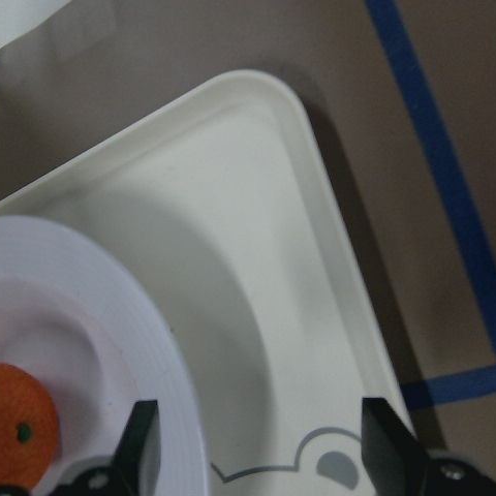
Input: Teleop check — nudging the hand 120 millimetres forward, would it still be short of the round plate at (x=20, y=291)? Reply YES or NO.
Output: NO
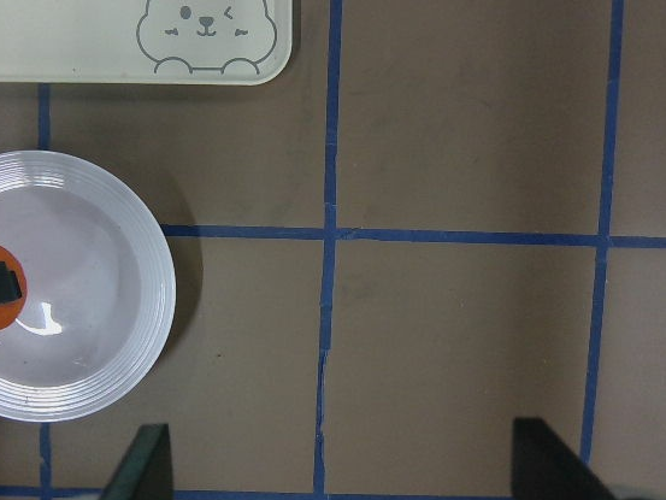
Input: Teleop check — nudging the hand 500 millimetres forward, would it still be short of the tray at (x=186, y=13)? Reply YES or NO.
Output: NO
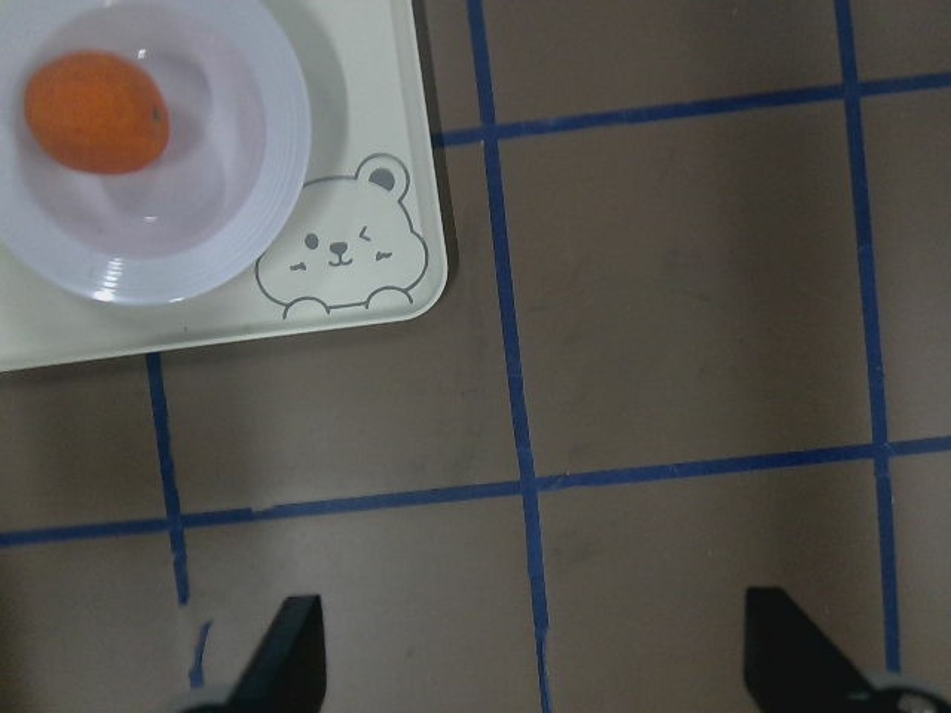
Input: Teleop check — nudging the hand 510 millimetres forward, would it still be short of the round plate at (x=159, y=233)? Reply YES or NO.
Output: NO
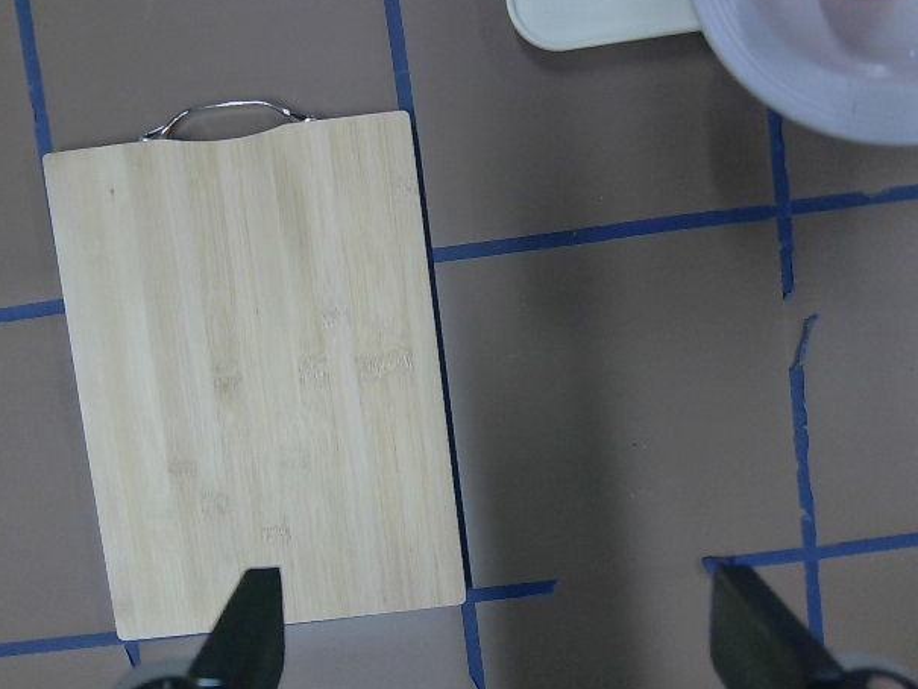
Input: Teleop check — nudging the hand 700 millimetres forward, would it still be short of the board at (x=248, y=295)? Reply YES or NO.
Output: NO
